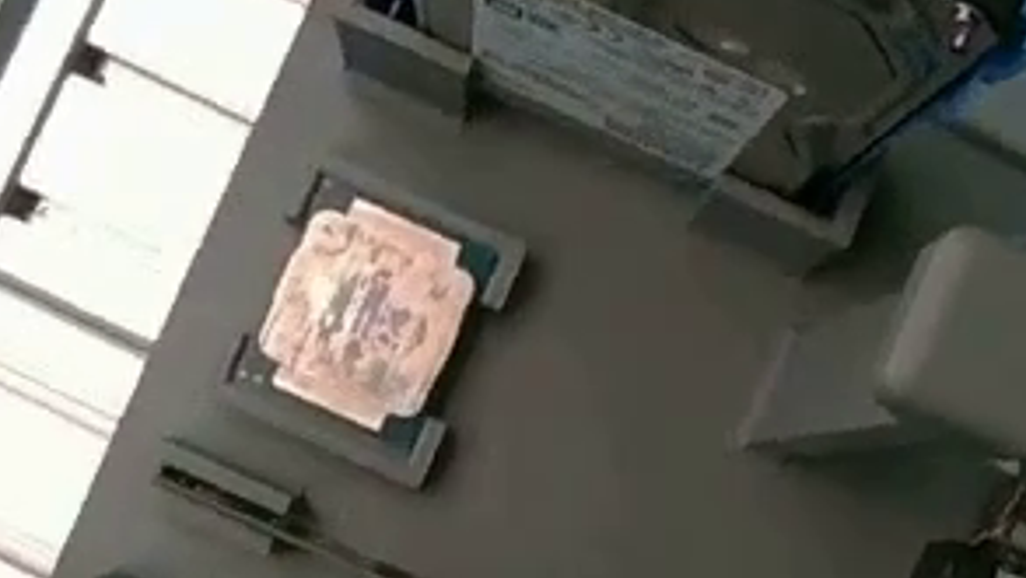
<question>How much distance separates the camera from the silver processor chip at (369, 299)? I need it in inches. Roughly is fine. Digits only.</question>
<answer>13</answer>
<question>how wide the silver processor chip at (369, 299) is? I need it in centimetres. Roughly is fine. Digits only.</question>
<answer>4</answer>
